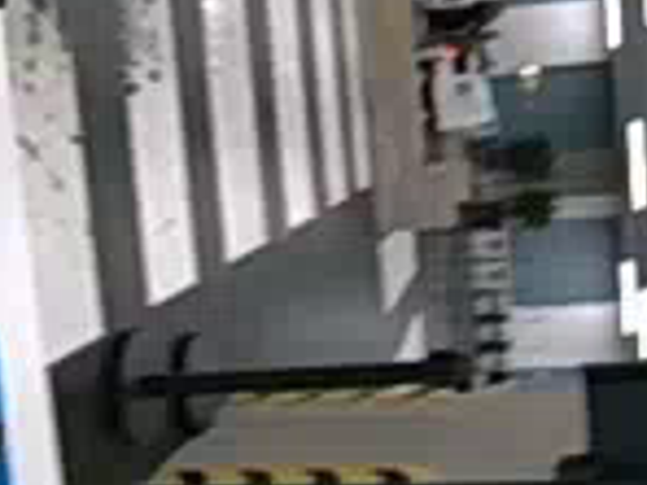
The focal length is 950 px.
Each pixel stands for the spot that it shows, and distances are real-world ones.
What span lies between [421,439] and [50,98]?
1425 millimetres

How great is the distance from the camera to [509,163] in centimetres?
990.2

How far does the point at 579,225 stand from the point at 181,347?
7570 mm

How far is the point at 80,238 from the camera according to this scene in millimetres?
2328

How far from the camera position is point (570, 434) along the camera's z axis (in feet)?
8.938

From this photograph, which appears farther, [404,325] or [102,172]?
[404,325]

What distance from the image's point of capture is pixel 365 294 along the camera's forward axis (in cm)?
614.6

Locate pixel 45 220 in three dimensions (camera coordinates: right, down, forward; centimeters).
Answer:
(-63.8, -5.2, 217.2)

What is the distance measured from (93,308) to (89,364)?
0.464ft

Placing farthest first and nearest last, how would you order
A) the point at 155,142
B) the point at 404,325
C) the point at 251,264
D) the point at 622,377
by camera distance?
1. the point at 404,325
2. the point at 251,264
3. the point at 155,142
4. the point at 622,377

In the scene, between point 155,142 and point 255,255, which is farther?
point 255,255

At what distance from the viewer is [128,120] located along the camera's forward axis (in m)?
2.645

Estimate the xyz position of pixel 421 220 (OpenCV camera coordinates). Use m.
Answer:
(0.797, -0.183, 7.710)

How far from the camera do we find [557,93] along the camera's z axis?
31.897 feet

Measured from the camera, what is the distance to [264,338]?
387.2 centimetres

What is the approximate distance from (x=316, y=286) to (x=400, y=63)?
3099 mm

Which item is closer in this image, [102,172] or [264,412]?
[102,172]

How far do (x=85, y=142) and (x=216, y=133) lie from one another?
40.01 inches

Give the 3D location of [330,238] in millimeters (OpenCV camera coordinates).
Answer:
(34, -27, 5142)

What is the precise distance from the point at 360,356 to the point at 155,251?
3.177 meters

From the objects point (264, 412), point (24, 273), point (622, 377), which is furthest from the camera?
point (264, 412)

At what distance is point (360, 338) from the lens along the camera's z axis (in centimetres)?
584.2

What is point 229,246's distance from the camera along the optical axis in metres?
3.457
